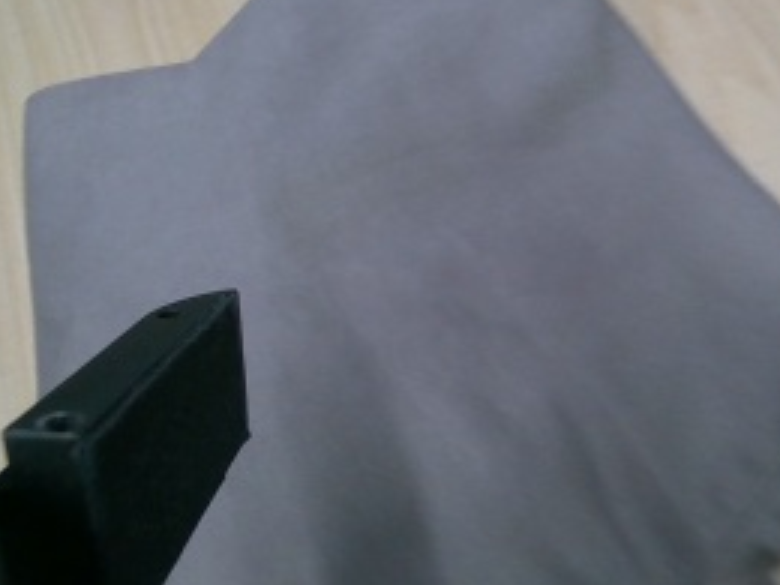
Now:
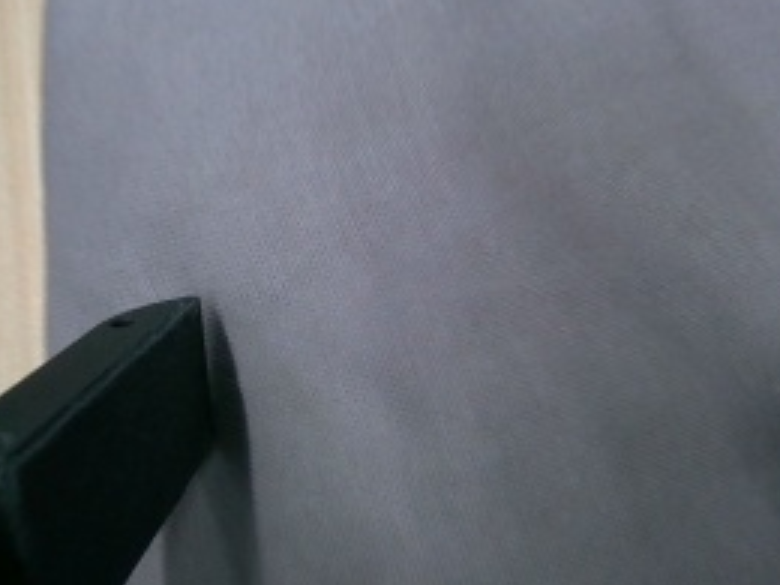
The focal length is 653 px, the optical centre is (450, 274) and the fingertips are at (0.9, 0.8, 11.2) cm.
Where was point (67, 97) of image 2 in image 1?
[41, 206]
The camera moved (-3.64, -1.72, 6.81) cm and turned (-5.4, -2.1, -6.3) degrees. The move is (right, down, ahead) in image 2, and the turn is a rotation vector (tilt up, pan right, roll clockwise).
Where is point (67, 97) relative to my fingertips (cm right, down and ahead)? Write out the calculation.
Same point in image 1: (41, 206)
Lens distortion: small, but the parallax is too slight for a reliable depth
Depth ≈ 13.2 cm
Right of the camera = (x − centre x) × depth ÷ focal length = (67 − 450) × 13.2 ÷ 653 = -7.7 cm
Down from the camera = (y − centre y) × depth ÷ focal length = (97 − 274) × 13.2 ÷ 653 = -3.6 cm
Offset = (right, down, depth) − fingertips = (-7.7, -3.6, 13.2) − (0.9, 0.8, 11.2) = (-8.6, -4.4, 2.0) cm
Between the fingers? no
